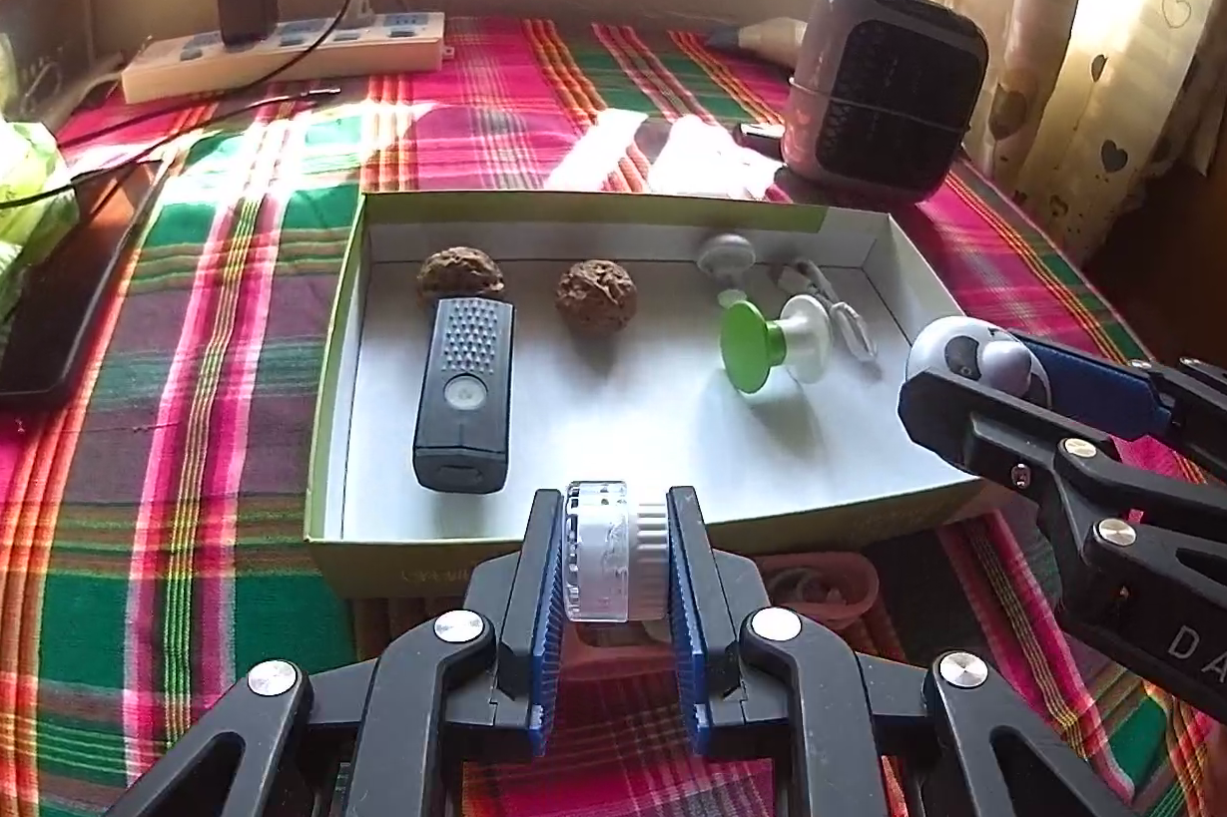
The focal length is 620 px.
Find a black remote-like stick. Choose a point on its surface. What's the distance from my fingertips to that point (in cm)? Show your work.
Where the fingertips would meet: at (611, 510), depth ≈ 13.1 cm
Black remote-like stick: at (460, 435), depth ≈ 16.7 cm
Forward = object depth − fingertip depth = 16.7 − 13.1 = 3.6 cm
Right of the fingertips ≈ -4.2 cm
Down from the fingertips ≈ -1.1 cm
Straight-line distance = √(forward² + right² + down²) = √(3.6² + (-4.2)² + (-1.1)²) = 5.6 cm
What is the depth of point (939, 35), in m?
0.278
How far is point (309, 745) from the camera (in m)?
0.060
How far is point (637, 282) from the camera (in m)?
0.258
